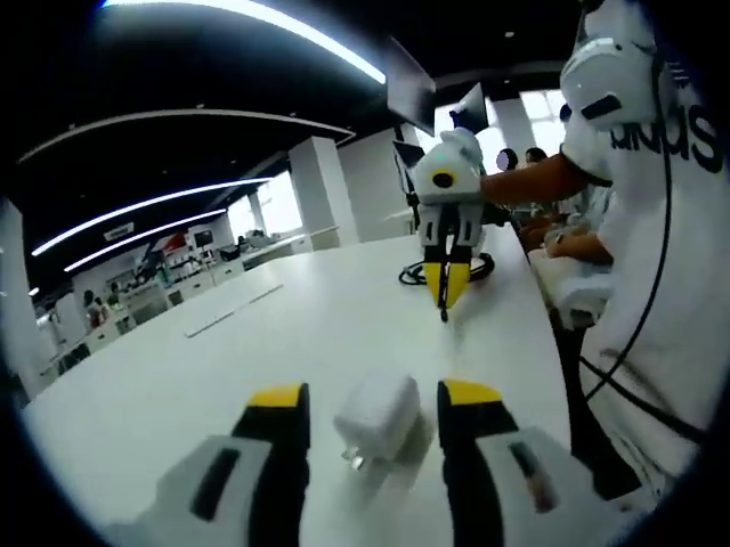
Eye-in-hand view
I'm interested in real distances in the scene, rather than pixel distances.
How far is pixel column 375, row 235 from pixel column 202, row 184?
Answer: Approximately 432.0 centimetres.
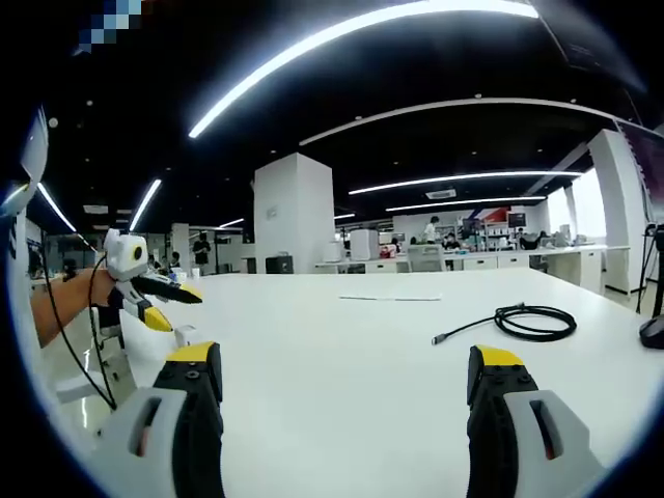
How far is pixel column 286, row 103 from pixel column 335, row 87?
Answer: Approximately 64.7 centimetres.
